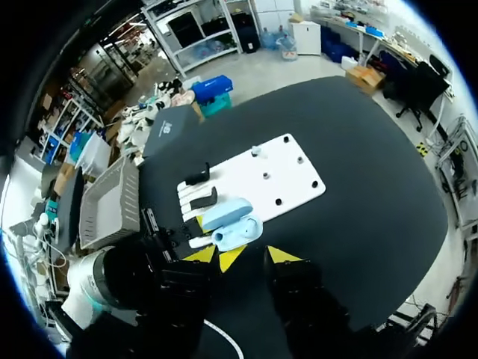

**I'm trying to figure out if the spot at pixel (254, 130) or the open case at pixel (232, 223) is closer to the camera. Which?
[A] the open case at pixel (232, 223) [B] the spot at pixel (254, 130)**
[A]

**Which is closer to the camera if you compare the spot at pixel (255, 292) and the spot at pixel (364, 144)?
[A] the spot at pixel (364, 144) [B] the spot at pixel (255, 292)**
[B]

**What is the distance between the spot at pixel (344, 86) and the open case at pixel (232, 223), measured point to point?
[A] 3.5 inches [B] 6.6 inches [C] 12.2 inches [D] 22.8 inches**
[D]

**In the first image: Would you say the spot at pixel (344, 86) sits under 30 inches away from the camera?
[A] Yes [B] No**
[A]

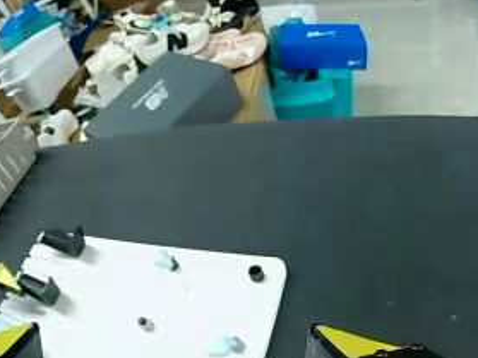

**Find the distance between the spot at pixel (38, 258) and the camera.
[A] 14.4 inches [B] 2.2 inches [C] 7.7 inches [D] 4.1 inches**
[A]

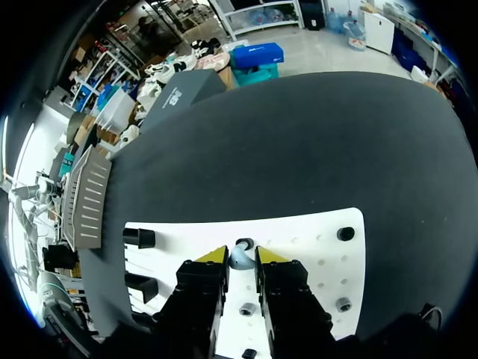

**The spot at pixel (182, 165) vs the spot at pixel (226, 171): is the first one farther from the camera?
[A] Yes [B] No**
[A]

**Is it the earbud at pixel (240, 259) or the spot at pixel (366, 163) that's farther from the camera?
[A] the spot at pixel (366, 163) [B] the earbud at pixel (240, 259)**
[A]

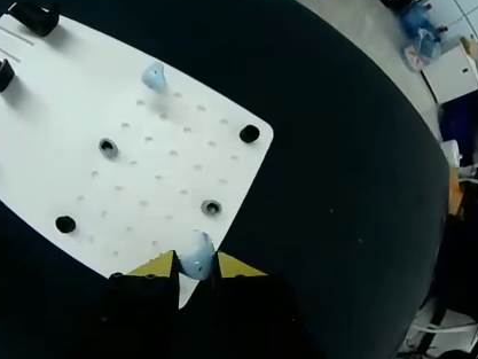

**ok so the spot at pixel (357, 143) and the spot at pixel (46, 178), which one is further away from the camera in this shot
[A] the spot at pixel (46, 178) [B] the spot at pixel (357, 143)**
[B]

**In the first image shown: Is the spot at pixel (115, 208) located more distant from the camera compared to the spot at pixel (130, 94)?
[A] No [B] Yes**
[A]

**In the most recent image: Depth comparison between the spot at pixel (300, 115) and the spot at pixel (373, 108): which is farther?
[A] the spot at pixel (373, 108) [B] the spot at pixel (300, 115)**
[A]

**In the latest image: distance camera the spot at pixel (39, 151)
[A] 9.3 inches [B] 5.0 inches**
[B]

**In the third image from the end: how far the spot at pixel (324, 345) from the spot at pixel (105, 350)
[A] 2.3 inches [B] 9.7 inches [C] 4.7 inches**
[B]

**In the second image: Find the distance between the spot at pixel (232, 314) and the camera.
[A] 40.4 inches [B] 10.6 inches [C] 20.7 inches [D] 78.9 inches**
[B]

